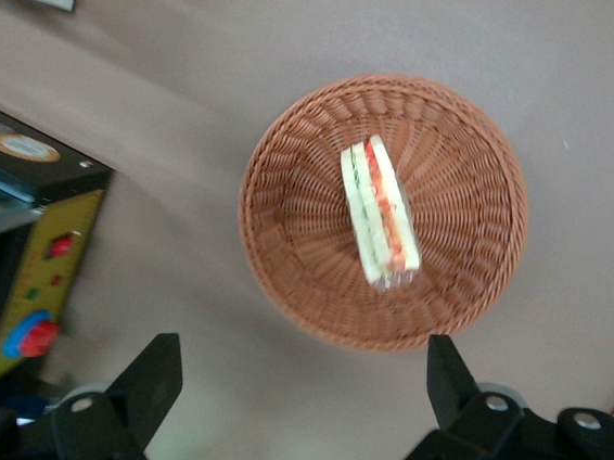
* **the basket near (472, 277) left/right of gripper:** right
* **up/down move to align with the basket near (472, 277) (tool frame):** down: 7.4 cm
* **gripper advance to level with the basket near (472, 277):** 28.3 cm
